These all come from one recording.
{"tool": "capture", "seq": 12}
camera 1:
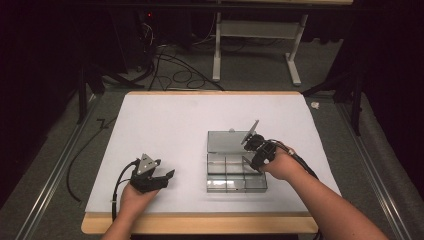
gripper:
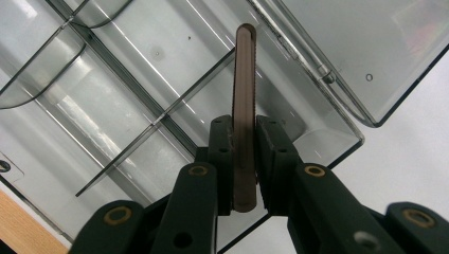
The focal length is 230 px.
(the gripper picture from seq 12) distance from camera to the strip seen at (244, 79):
89 mm
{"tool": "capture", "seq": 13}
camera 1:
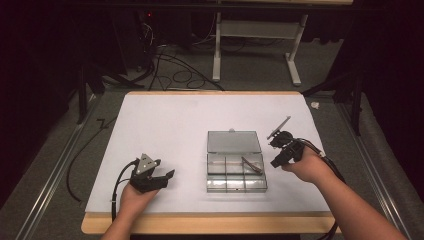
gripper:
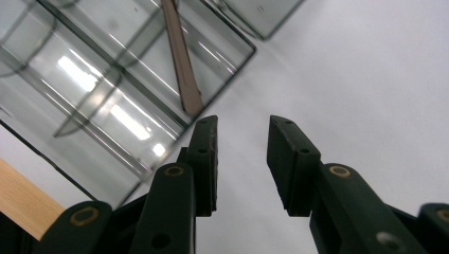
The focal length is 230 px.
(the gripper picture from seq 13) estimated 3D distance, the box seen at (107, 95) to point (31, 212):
129 mm
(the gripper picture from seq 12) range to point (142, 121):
134 mm
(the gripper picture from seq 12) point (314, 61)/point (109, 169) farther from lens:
Point (109, 169)
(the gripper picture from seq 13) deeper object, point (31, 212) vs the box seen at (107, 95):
Point (31, 212)
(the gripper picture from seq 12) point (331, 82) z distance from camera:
86 mm
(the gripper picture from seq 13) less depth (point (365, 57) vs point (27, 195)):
Point (365, 57)
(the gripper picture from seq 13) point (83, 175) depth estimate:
174 mm
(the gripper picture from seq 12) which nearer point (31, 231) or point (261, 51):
Point (261, 51)
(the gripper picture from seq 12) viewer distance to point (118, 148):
137 mm
